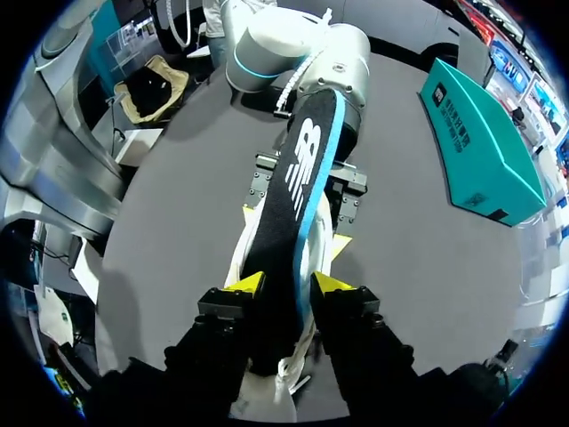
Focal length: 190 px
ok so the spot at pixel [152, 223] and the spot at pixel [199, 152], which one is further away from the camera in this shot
the spot at pixel [199, 152]

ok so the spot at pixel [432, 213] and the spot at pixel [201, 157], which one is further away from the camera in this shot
the spot at pixel [201, 157]

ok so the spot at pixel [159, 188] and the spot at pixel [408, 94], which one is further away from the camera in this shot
the spot at pixel [408, 94]

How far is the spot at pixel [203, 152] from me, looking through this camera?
30.4 centimeters

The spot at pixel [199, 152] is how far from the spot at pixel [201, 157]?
1.3 centimeters

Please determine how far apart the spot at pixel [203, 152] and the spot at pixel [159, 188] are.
10.3 centimeters

